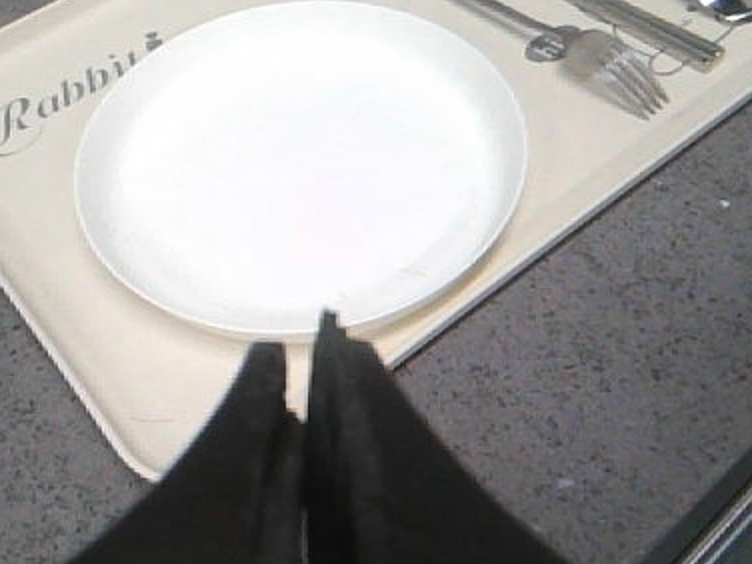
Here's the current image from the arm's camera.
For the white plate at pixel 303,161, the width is 18.0 cm.
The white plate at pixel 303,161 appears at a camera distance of 41.2 cm.
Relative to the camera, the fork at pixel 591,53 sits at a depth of 44.3 cm.
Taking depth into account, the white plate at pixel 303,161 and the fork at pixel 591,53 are 14.2 cm apart.
